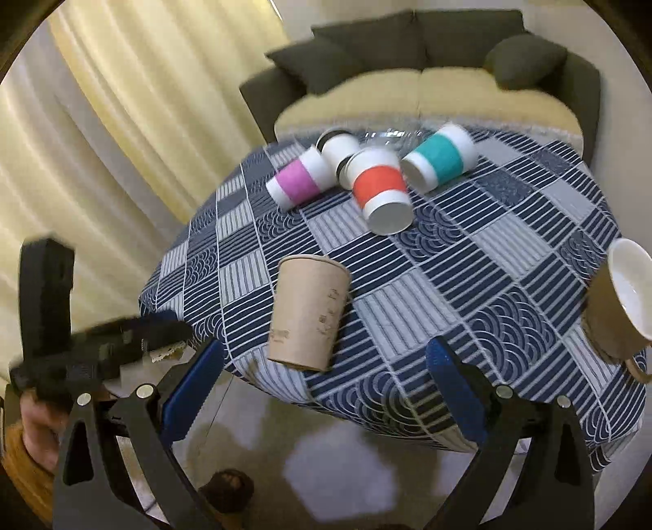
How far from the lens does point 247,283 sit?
31.3 cm

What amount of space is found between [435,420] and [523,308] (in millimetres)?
128

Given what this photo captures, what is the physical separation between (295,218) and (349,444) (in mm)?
520

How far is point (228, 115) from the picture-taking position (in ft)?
3.170

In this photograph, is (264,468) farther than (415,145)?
Yes

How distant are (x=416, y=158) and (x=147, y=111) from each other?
98.7 cm

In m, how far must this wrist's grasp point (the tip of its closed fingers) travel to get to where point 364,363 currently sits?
0.093

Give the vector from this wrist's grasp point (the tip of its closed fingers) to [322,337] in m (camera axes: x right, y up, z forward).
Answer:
(-0.002, -0.017, 0.065)

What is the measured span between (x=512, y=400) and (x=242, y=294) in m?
0.298

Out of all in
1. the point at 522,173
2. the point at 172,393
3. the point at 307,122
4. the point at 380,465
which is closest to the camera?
the point at 172,393

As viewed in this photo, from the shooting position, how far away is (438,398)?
0.530ft

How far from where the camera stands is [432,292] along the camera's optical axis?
221mm

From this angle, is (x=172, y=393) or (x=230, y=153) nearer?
(x=172, y=393)

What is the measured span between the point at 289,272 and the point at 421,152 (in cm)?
22.0

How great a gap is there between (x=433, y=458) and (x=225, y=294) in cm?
55.1

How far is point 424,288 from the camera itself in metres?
0.226

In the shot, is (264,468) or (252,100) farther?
(252,100)

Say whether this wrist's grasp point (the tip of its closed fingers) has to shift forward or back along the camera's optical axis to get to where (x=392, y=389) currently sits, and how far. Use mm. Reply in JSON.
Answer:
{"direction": "forward", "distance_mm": 50}

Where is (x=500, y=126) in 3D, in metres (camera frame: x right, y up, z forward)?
(0.493, 0.399, 0.478)

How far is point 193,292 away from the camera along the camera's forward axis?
0.343m

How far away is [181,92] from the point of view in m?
0.722

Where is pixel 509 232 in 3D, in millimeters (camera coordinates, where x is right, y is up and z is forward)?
(210, 43, 223)

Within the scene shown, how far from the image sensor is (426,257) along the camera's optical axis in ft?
0.809

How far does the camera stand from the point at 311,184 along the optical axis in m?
0.339

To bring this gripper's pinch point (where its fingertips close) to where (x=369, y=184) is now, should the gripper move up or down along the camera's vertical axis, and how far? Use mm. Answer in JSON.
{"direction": "up", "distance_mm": 131}

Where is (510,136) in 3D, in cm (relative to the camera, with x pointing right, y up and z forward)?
(35.3, 25.2, 31.9)

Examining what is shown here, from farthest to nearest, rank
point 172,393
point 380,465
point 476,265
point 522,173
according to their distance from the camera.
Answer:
point 380,465 → point 522,173 → point 476,265 → point 172,393
